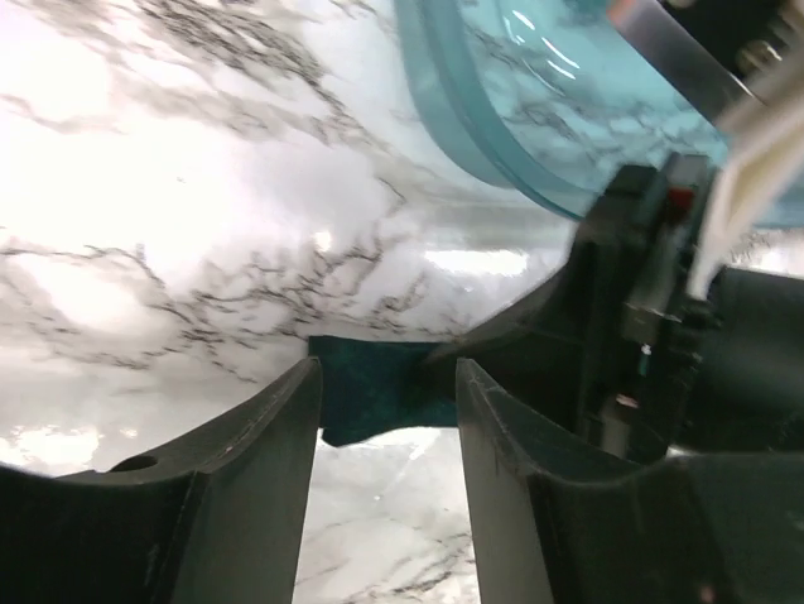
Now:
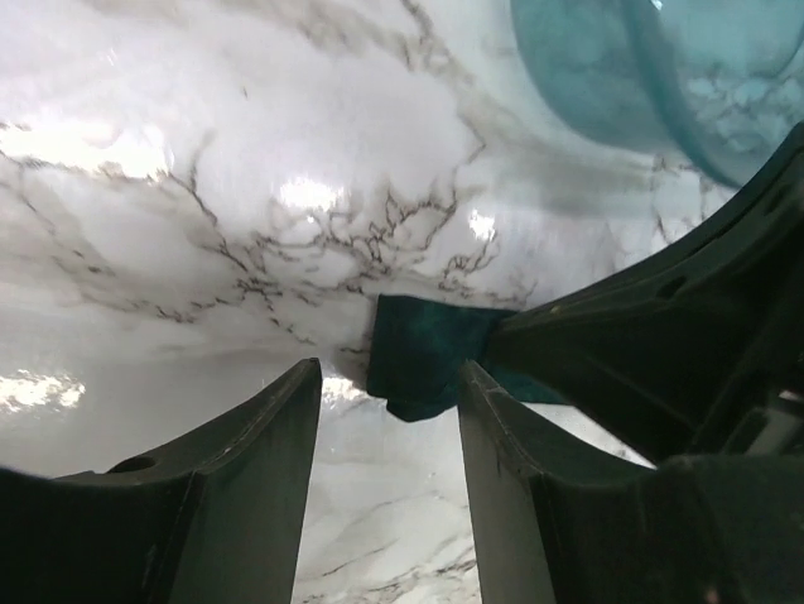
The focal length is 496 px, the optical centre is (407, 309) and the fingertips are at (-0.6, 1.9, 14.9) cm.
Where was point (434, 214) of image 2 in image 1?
[361, 263]
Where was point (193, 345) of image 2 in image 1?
[147, 387]
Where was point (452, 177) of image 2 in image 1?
[374, 230]
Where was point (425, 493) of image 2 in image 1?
[375, 515]
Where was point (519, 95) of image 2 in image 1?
[434, 153]
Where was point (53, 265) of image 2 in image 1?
[28, 329]
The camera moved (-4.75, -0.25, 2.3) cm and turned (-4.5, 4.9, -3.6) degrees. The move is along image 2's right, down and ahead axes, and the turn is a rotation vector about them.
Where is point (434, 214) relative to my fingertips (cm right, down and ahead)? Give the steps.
In image 1: (361, 263)
Lens distortion: small
With the camera's turn undone = (361, 263) rotated by (4.5, -4.9, 3.6) degrees = (321, 218)
Disparity in x = 321 − 434 = -113 px
Pixels from centre = 321 − 407 = -86 px
Depth = (focal length × move right − pixels from centre × move ahead) ÷ disparity = (496 × (-4.75) − (-86) × 2.3) ÷ (-113) = (-2356 − (-197.8)) ÷ (-113) = -2158.2 ÷ (-113) = 19.1 cm
Right of the camera = (x − centre x) × depth ÷ focal length = (434 − 407) × 19.1 ÷ 496 = 1.0 cm
Down from the camera = (y − centre y) × depth ÷ focal length = (214 − 309) × 19.1 ÷ 496 = -3.7 cm
From the fingertips = (right, down, depth) − fingertips = (1.0, -3.7, 19.1) − (-0.6, 1.9, 14.9) = (1.6, -5.6, 4.2) cm
If I closed now, would that point be between the fingertips? no
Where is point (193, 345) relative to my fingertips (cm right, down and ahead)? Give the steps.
In image 1: (147, 387)
Lens distortion: small
With the camera's turn undone = (147, 387) rotated by (4.5, -4.9, 3.6) degrees = (89, 332)
Disparity in x = 89 − 193 = -104 px
Pixels from centre = 89 − 407 = -318 px
Depth = (focal length × move right − pixels from centre × move ahead) ÷ disparity = (496 × (-4.75) − (-318) × 2.3) ÷ (-104) = (-2356 − (-731.4)) ÷ (-104) = -1624.6 ÷ (-104) = 15.6 cm
Right of the camera = (x − centre x) × depth ÷ focal length = (193 − 407) × 15.6 ÷ 496 = -6.7 cm
Down from the camera = (y − centre y) × depth ÷ focal length = (345 − 309) × 15.6 ÷ 496 = 1.1 cm
From the fingertips = (right, down, depth) − fingertips = (-6.7, 1.1, 15.6) − (-0.6, 1.9, 14.9) = (-6.1, -0.8, 0.7) cm
If I closed now, would that point be between the fingertips? no
